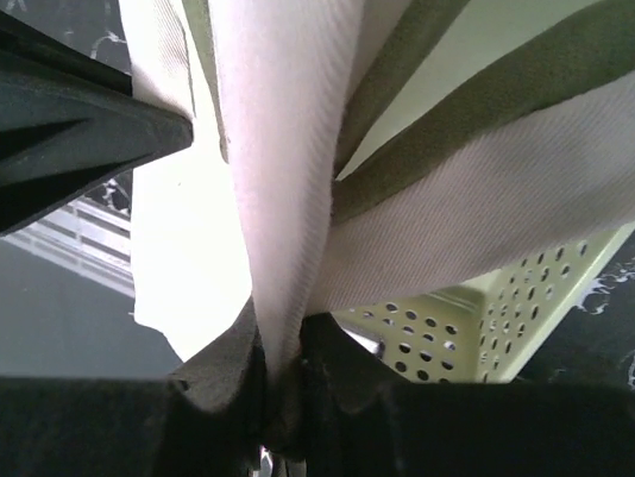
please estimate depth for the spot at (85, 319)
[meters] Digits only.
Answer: 0.497
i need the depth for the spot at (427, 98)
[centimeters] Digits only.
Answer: 26.8
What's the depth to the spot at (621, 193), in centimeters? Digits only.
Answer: 9.9
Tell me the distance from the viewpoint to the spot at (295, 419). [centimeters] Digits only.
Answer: 9.3
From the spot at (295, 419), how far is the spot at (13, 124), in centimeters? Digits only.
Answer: 12.4
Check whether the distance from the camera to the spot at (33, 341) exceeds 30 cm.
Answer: yep
